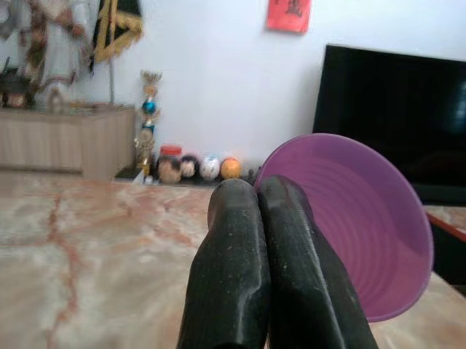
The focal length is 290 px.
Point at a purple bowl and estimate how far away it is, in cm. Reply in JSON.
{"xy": [371, 217], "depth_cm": 13.3}
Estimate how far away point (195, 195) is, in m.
0.739
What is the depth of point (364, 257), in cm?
12.7
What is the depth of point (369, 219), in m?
0.133
